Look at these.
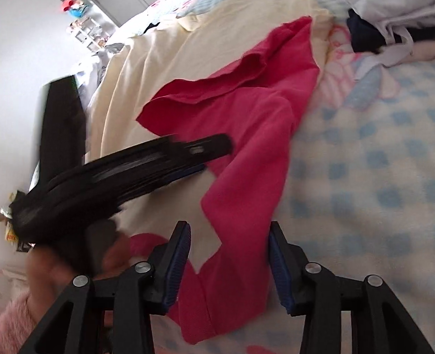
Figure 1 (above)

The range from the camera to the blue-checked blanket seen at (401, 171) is 106 mm.
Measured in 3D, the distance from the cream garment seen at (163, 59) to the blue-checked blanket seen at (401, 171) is 448 mm.
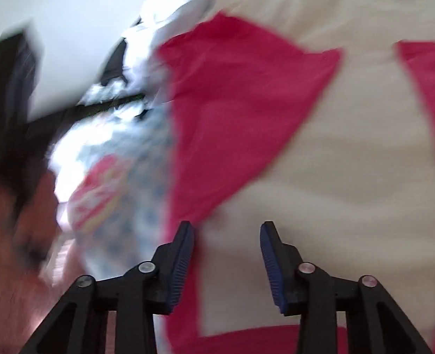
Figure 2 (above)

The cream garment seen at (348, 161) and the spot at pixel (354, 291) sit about 115 mm from each other.
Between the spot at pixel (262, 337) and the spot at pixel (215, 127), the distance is 188 mm.
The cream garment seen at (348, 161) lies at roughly 150 mm from the camera.
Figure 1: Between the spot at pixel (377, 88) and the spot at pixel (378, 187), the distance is 99 mm.
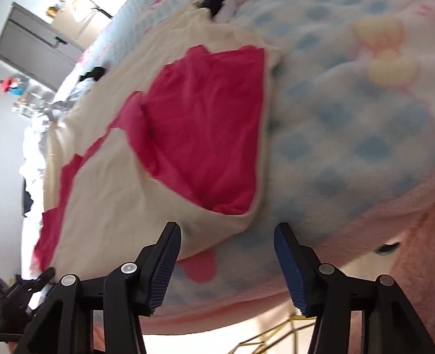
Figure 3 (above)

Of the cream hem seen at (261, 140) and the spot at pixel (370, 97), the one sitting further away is the cream hem seen at (261, 140).
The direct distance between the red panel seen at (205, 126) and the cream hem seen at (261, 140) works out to 39 mm.
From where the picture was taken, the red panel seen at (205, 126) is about 139 mm away.
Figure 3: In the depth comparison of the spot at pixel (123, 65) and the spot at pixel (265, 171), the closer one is the spot at pixel (265, 171).
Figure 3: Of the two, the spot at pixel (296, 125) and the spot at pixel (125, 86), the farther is the spot at pixel (125, 86).
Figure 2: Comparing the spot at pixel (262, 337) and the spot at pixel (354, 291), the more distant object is the spot at pixel (262, 337).
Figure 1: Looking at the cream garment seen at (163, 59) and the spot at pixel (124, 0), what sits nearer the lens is the cream garment seen at (163, 59).
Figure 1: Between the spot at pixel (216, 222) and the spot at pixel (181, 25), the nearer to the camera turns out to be the spot at pixel (216, 222).
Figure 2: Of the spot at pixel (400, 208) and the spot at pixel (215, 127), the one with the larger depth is the spot at pixel (215, 127).
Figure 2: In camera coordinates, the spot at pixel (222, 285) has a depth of 149 mm.
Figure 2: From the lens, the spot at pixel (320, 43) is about 203 mm away.
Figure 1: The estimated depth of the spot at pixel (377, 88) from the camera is 143 mm.
